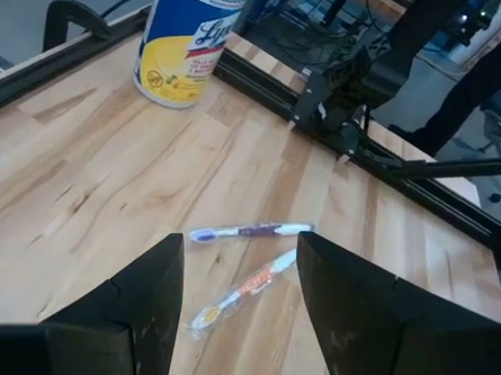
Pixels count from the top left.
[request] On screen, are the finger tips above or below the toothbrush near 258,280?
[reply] Above.
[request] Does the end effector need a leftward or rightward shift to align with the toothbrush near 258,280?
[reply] Right.
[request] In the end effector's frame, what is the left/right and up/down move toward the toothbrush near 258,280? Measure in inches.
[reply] Right by 1.6 in, down by 7.3 in.
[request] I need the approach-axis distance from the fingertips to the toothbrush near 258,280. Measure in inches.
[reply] Approximately 9.3 in.
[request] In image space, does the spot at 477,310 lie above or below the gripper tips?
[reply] Below.
